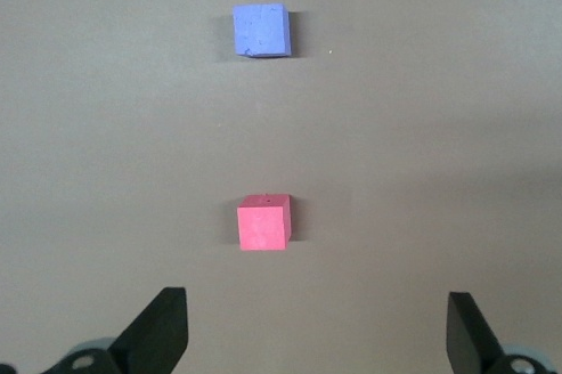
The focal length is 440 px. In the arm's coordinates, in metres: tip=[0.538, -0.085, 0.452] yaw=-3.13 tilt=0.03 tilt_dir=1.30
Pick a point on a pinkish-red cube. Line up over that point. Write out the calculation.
Pinkish-red cube: at (263, 221)
Where the gripper would land: (341, 155)
Gap right in the image ≈ -0.102 m
Gap up in the image ≈ -0.078 m
Image right, in the arm's axes = (cos(yaw), sin(yaw)) = (cos(-3.13), sin(-3.13)) = (-1.000, -0.012)
Image up, in the arm's axes = (-sin(yaw), cos(yaw)) = (0.012, -1.000)
Move = gap right × image right + gap up × image up = -0.102 × (-1.000, -0.012) + (-0.078) × (0.012, -1.000) = (0.101, 0.079) m
New position = tip + move = (0.538, -0.085) + (0.101, 0.079) = (0.639, -0.006) m
Distance to move = √(0.101² + 0.079²) = 0.128 m
Lined up before moving (within 0.02 m)? 0.128 ≥ 0.02, so no
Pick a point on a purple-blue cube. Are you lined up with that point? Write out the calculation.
Purple-blue cube: at (260, 29)
Where the gripper would land: (341, 155)
Gap right in the image ≈ -0.092 m
Gap up in the image ≈ 0.165 m
Image right, in the arm's axes = (cos(yaw), sin(yaw)) = (cos(-3.13), sin(-3.13)) = (-1.000, -0.012)
Image up, in the arm's axes = (-sin(yaw), cos(yaw)) = (0.012, -1.000)
Move = gap right × image right + gap up × image up = -0.092 × (-1.000, -0.012) + 0.165 × (0.012, -1.000) = (0.094, -0.164) m
New position = tip + move = (0.538, -0.085) + (0.094, -0.164) = (0.632, -0.249) m
Distance to move = √(0.094² + (-0.164)²) = 0.189 m
Lined up (within 0.02 m)? 0.189 ≥ 0.02, so no
